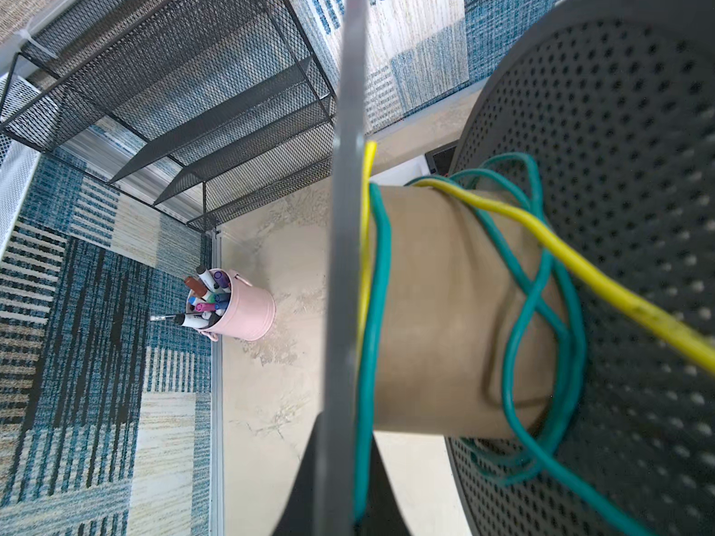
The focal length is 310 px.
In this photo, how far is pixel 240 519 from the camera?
0.467m

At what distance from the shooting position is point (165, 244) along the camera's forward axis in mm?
614

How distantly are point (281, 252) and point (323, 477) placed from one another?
0.562 meters

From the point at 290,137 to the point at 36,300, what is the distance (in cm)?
44.3

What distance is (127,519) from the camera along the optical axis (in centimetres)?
42.0

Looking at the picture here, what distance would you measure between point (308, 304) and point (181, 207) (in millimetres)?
367

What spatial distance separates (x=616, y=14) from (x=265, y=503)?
582 millimetres

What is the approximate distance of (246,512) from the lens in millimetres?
467

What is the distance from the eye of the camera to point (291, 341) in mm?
529

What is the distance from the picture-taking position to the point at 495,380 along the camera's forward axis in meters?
0.097

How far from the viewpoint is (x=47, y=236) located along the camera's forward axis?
1.384 feet

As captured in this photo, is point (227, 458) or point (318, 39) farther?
point (227, 458)

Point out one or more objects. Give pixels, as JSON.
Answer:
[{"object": "yellow wire", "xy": [634, 305]}]

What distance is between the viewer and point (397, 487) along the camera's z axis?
40.9 cm

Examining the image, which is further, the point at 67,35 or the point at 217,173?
the point at 217,173

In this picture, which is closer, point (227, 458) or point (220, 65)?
point (220, 65)

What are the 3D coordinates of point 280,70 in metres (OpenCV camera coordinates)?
(-0.124, -0.297, 0.475)

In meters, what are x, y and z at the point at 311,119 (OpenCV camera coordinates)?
(-0.086, -0.256, 0.548)
